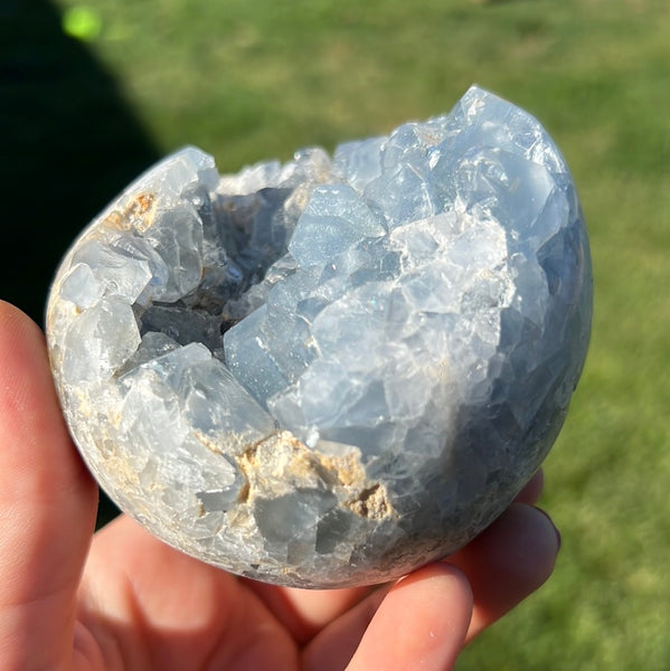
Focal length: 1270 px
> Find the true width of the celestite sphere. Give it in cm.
~8.5 cm
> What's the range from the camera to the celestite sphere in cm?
~18.9 cm
